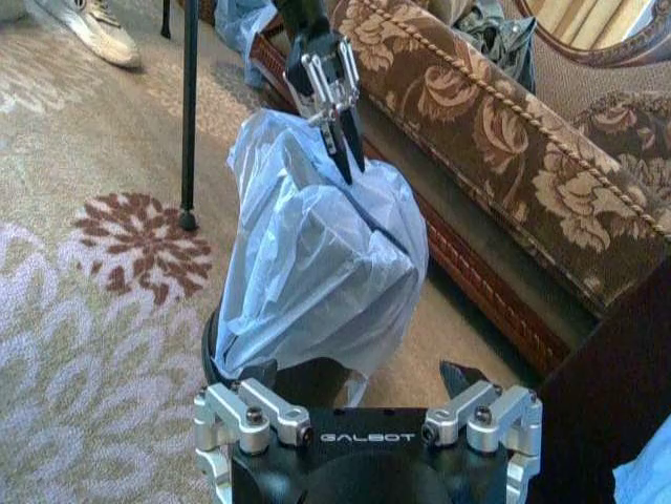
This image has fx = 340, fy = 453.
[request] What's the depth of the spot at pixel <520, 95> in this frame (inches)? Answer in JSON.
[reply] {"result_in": 31.7}
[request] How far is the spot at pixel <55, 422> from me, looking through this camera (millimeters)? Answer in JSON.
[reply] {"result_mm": 361}
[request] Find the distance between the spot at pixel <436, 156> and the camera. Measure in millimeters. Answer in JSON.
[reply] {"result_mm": 873}
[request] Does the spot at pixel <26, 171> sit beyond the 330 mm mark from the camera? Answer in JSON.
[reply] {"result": true}
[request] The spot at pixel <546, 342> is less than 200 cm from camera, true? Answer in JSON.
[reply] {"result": true}
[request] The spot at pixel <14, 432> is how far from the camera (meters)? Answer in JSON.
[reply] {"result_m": 0.338}
